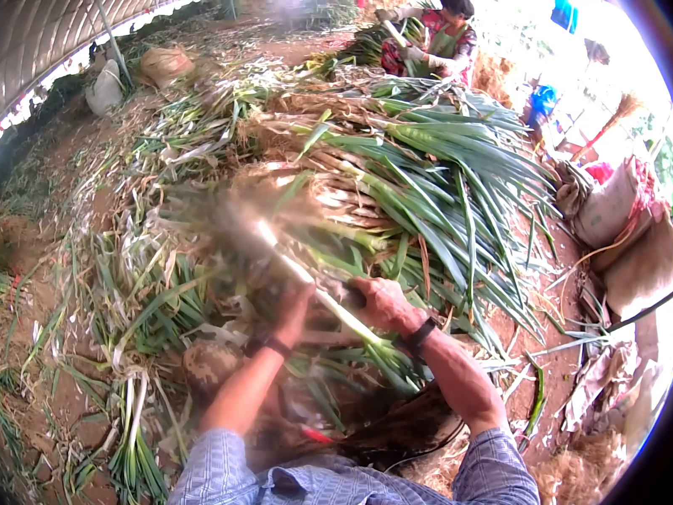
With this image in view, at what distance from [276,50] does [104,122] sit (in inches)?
79.02

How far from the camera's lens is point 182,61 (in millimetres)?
1652

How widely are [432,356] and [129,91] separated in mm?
3260

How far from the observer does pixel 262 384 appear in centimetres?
40.6

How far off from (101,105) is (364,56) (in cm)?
267.5

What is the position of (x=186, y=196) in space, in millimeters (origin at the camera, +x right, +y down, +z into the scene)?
(-710, -268, 1060)

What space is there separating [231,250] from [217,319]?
0.256m

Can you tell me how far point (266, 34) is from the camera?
246.8cm

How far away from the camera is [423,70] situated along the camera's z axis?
115.3 cm

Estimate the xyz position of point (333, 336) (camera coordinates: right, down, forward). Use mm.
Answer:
(-4, 203, 600)

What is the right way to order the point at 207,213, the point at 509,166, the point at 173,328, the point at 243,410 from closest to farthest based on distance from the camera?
the point at 243,410
the point at 509,166
the point at 173,328
the point at 207,213

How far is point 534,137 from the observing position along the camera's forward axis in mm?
1430

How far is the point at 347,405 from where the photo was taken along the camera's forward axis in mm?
790

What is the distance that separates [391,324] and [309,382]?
1.686 feet

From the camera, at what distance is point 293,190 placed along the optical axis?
68.6 cm

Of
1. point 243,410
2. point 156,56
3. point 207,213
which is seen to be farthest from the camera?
point 156,56

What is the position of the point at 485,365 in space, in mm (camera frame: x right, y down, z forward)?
(594, 437, 819)

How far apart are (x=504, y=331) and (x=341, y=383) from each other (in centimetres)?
71.5

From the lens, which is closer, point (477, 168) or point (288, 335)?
point (288, 335)

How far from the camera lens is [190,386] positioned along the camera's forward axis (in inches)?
14.39

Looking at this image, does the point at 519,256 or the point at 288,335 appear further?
the point at 519,256

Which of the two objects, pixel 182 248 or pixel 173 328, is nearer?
pixel 173 328

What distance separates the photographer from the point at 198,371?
36.8 cm
